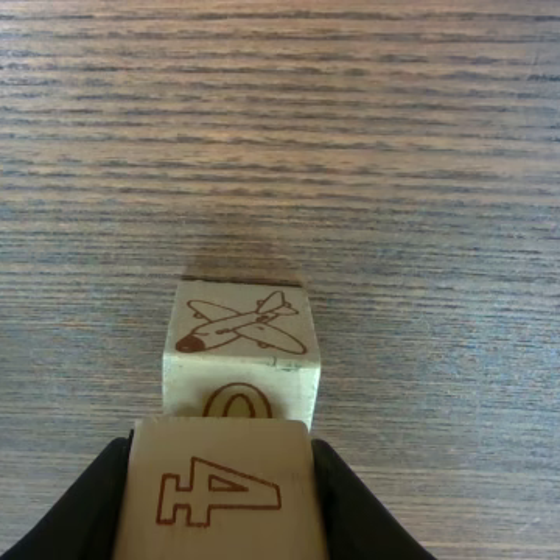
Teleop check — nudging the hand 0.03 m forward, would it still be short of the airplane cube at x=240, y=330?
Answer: No
